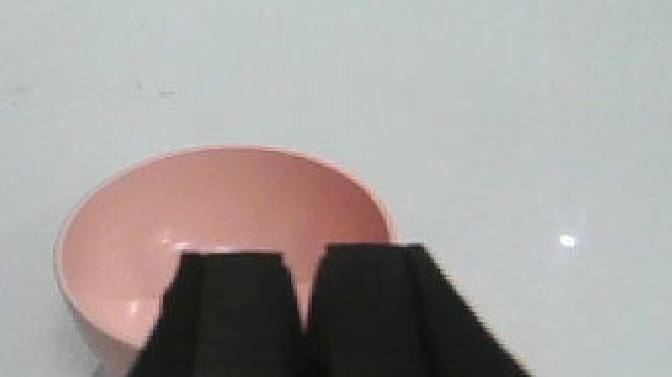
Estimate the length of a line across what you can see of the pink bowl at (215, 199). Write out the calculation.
True span ≈ 13.4 cm
Opposite edges: (64, 292), (365, 189)
Apparent span = √((365 - 64)² + (292 - 189)²) = 318 px
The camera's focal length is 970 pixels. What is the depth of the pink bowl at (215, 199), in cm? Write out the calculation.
Depth = focal length · true span / apparent span = 970 · 13.4 / 318 = 40.9 cm
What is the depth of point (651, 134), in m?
0.58
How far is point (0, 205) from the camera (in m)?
0.50
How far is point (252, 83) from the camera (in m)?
0.62
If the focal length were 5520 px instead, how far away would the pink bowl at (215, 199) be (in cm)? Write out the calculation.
Depth = focal length · true span / apparent span = 5520 · 13.4 / 318 = 232.6 cm
